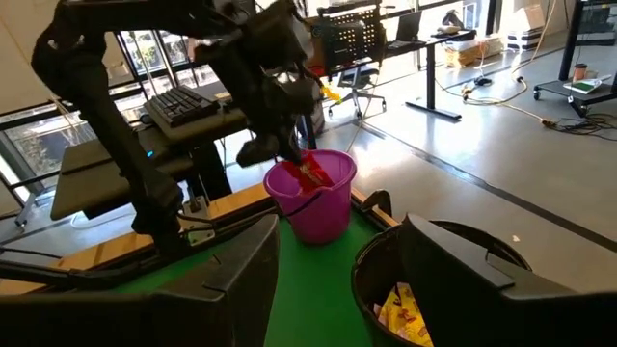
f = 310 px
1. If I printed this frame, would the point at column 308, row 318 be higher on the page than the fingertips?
No.
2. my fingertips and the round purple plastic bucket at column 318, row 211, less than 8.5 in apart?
No.
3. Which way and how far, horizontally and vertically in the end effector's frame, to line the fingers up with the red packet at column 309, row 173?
Left 0.8 in, down 5.2 in.
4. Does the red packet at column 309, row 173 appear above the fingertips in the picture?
Yes.
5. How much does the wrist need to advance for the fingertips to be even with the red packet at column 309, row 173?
About 15.7 in.
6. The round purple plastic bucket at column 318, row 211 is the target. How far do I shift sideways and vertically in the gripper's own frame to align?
Left 0.2 in, down 7.4 in.
